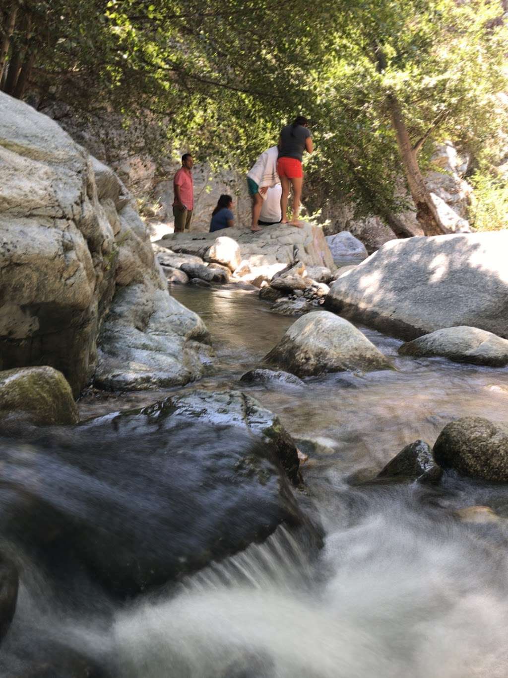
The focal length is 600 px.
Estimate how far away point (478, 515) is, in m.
2.830
